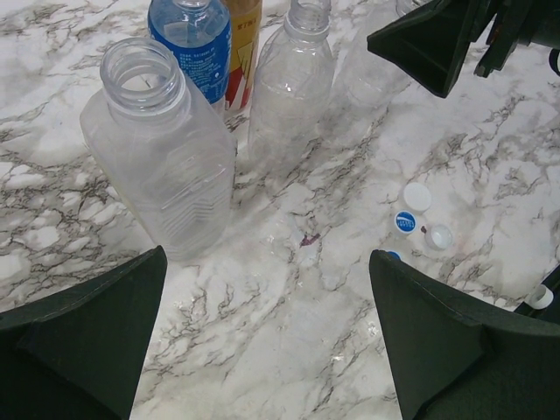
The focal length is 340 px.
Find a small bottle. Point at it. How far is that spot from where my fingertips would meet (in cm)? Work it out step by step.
Where the fingertips would meet: at (267, 257), depth ≈ 14.9 cm
Small bottle: at (296, 63), depth ≈ 25.2 cm
Forward = object depth - fingertip depth = 25.2 - 14.9 = 10.3 cm
Right of the fingertips ≈ 1.7 cm
Down from the fingertips ≈ -13.0 cm
Distance = sqrt(forward^2 + right^2 + down^2) = sqrt(10.3^2 + 1.7^2 + (-13.0)^2) = 16.7 cm
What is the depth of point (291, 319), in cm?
36.0
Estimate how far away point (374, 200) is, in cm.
42.3
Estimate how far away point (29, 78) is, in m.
0.394
